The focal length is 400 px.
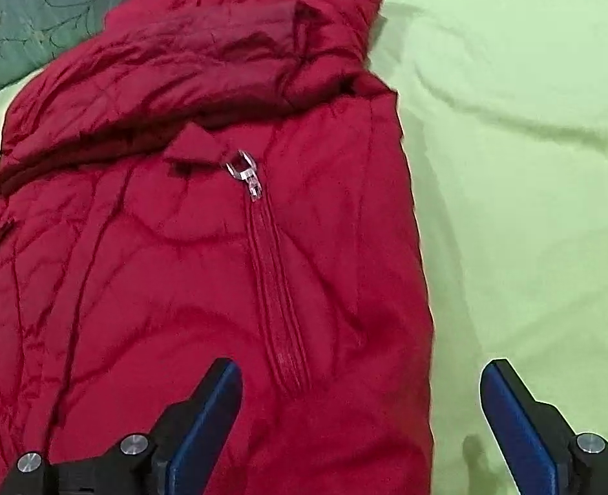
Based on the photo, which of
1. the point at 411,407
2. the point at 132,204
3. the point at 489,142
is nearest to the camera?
the point at 411,407

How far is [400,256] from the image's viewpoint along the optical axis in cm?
16.7

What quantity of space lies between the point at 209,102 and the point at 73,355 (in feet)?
0.673

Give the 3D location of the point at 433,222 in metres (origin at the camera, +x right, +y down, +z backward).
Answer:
(0.074, -0.014, -0.222)

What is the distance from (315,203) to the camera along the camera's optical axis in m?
0.209

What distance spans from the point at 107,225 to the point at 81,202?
0.053m

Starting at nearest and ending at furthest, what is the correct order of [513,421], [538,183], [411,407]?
1. [513,421]
2. [411,407]
3. [538,183]

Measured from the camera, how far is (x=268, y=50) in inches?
11.74

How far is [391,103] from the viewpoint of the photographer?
0.258 meters

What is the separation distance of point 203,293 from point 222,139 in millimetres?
140

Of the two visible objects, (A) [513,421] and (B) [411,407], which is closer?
(A) [513,421]

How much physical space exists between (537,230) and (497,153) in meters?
0.067

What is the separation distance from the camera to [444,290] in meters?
0.195

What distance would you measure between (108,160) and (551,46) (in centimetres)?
42.8

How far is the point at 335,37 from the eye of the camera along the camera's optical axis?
0.304m

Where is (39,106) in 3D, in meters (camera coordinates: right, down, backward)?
(-0.286, -0.147, -0.336)

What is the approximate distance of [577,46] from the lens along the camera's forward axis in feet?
0.938

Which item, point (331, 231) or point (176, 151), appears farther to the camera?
point (176, 151)

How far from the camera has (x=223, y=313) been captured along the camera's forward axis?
0.193 metres

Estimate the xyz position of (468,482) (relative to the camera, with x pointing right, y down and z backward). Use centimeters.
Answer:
(6.7, 10.0, -13.7)

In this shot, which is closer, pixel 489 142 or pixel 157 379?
pixel 157 379

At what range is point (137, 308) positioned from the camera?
21.3 cm

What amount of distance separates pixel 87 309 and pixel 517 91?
0.349m
